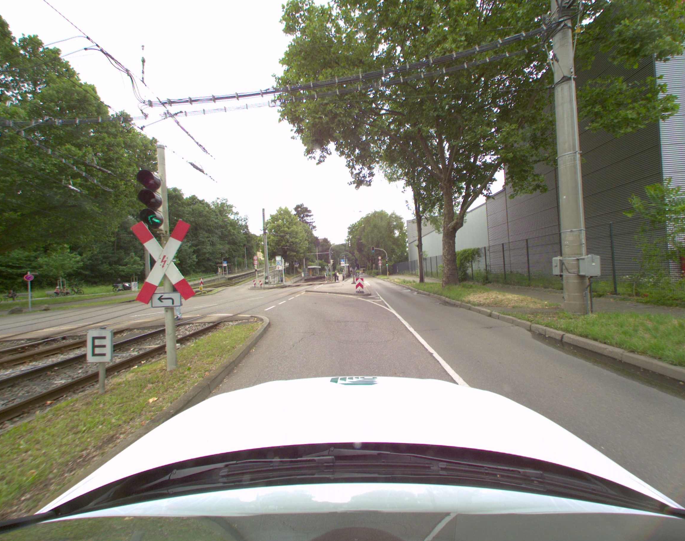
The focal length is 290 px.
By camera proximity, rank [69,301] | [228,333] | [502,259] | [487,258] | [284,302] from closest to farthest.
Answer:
[228,333]
[284,302]
[502,259]
[487,258]
[69,301]

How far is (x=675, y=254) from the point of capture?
8.10 metres

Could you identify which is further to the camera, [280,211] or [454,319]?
[280,211]

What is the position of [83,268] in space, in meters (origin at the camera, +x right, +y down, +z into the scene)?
(-40.92, -0.32, 46.62)

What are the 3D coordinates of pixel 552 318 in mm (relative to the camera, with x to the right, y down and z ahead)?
(5531, 1249, 7473)

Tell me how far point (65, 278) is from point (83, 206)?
32.3 m

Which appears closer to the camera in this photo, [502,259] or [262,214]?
[502,259]

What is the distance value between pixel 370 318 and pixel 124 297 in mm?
31983

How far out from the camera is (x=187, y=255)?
55.7 metres

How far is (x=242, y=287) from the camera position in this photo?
125 ft

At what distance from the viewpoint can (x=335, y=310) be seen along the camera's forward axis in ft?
37.5

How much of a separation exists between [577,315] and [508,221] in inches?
669

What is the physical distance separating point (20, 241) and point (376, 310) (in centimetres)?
3172

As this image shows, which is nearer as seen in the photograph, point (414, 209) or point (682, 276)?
point (682, 276)

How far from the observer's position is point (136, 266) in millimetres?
45572

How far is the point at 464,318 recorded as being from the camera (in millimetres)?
9175

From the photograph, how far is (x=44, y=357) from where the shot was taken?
7.30 metres

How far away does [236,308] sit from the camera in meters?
13.9

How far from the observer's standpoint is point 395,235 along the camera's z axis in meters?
69.7

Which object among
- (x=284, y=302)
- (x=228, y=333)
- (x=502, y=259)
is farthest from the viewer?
(x=502, y=259)

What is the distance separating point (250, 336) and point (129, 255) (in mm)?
58317

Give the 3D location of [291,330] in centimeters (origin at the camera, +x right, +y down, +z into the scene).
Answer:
(-133, 158, 770)

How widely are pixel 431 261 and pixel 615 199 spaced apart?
2222 centimetres
